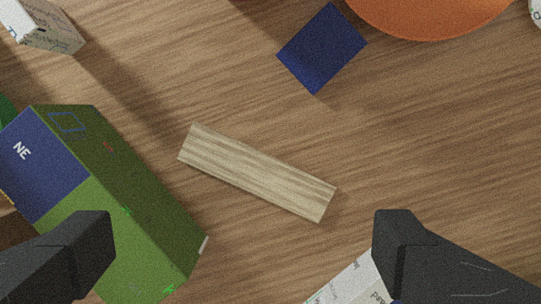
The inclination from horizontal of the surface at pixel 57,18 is 90°.
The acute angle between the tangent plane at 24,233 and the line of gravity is 0°.
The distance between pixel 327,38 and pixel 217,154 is 11 cm.
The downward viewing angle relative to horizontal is 82°.
